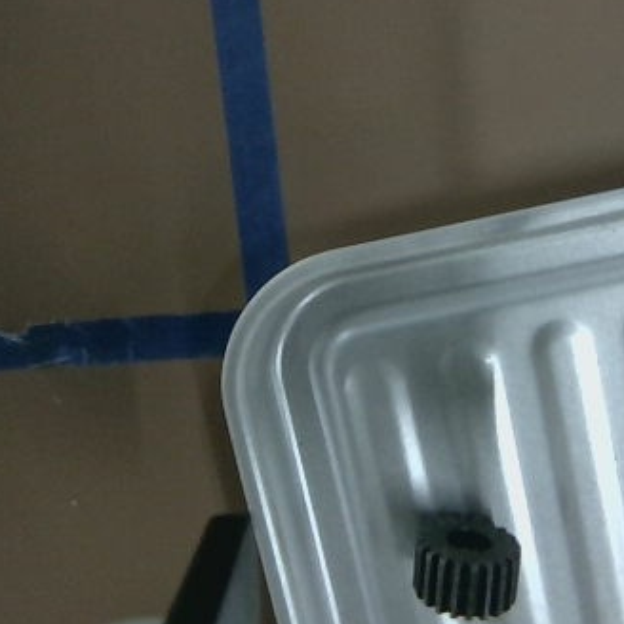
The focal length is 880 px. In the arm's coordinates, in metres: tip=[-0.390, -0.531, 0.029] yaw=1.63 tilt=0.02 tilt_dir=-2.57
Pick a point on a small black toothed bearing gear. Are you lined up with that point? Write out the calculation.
Small black toothed bearing gear: pixel (467, 560)
Going straight down, the gripper lands at: (444, 484)
Offset right in the image: about 0.002 m
Offset up in the image: about -0.009 m
Image right, in the arm's axes = (cos(yaw), sin(yaw)) = (cos(1.63), sin(1.63)) = (-0.059, 0.998)
Image up, in the arm's axes = (-sin(yaw), cos(yaw)) = (-0.998, -0.059)
Move = offset right * image right + offset up * image up = 0.002 * (-0.059, 0.998) + (-0.009) * (-0.998, -0.059) = (0.009, 0.003) m
Target = tip + move = (-0.390, -0.531) + (0.009, 0.003) = (-0.381, -0.528) m
Distance to move = sqrt(0.009^2 + 0.003^2) = 0.009 m
Lined up (within 0.02 m)? 0.009 < 0.02, so yes
